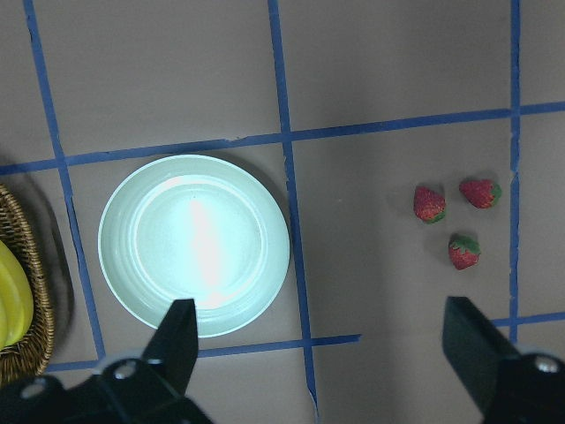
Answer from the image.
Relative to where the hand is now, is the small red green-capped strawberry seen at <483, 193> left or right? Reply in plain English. Aligning the TCP with the small red green-capped strawberry seen at <483, 193> requires a shift to the right.
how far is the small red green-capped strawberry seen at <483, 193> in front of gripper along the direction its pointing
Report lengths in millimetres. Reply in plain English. The remaining forward travel before the fingers are even with the small red green-capped strawberry seen at <483, 193> is 267 millimetres.
